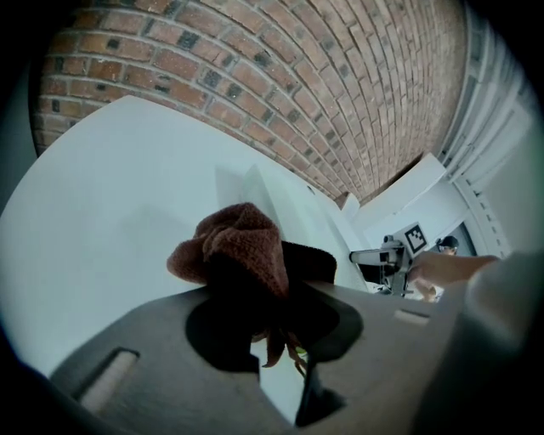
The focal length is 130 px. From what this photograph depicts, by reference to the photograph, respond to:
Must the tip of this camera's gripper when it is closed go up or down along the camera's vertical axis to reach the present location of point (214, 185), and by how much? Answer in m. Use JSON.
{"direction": "up", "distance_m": 0.100}

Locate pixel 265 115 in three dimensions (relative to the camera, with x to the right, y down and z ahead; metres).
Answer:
(-0.018, -0.304, 0.337)

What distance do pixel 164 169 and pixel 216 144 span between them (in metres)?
0.164

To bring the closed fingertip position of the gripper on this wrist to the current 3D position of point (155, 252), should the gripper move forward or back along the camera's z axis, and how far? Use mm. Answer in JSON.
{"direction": "back", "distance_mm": 19}

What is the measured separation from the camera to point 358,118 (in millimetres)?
409

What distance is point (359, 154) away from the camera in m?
0.612

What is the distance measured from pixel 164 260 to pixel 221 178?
6.28 inches

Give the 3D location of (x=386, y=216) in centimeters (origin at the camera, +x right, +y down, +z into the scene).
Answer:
(118.2, 1.9, 106.0)

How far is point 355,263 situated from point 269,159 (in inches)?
17.03

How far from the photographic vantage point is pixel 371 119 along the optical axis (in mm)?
420

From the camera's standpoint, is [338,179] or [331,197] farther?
[331,197]

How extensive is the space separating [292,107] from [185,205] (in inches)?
16.45

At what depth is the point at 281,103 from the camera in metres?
0.314

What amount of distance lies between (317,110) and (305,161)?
231mm

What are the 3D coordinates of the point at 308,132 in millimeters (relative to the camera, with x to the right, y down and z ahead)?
(142, -314, 427)

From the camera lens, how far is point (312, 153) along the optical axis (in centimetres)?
52.4

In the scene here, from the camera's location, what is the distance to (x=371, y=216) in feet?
3.833

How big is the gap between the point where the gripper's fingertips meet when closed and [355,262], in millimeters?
235

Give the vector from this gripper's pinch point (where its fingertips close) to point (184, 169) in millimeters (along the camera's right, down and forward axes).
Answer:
(-140, -121, 55)

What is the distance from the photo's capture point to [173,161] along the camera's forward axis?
159 mm

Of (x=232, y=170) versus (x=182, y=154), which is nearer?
(x=182, y=154)

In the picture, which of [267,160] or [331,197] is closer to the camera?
[267,160]

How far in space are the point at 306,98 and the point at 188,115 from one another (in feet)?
1.163

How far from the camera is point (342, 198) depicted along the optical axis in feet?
3.181

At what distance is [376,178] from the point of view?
3.134 ft

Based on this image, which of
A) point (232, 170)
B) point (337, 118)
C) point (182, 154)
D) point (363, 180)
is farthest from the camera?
point (363, 180)

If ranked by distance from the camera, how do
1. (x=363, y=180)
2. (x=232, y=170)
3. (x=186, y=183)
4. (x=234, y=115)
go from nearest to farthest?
(x=186, y=183) → (x=232, y=170) → (x=234, y=115) → (x=363, y=180)
